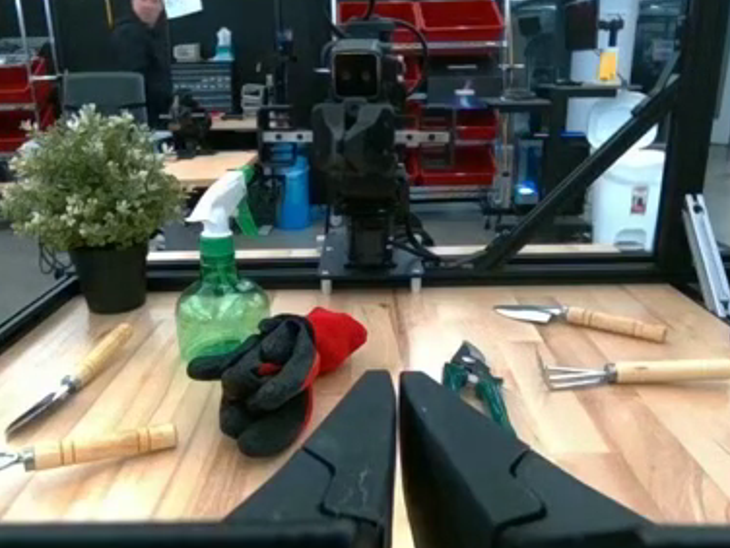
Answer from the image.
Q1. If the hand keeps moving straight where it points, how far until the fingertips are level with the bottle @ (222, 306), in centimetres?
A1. 39.0 centimetres

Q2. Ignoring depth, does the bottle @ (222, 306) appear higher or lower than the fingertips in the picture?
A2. higher

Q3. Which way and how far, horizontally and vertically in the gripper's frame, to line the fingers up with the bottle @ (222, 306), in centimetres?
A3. left 11.0 centimetres, then down 13.1 centimetres

